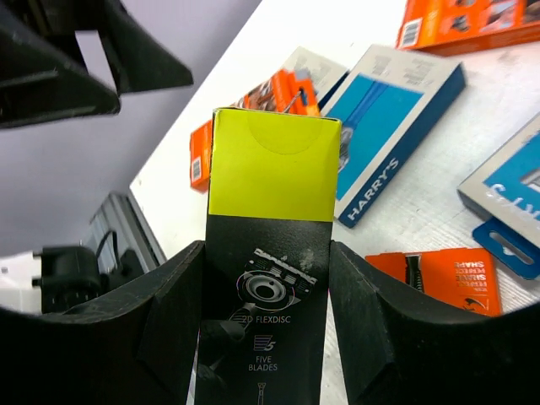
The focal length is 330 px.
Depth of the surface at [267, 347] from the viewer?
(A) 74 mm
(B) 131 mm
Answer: B
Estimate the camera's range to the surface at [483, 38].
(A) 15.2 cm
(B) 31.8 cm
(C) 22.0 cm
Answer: B
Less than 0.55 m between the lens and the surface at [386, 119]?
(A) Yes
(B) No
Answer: A
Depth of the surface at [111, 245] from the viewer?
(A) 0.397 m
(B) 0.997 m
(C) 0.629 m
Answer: C
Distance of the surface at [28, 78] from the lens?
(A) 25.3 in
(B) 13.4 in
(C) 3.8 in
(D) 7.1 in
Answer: D
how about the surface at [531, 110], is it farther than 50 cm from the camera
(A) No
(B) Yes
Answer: A
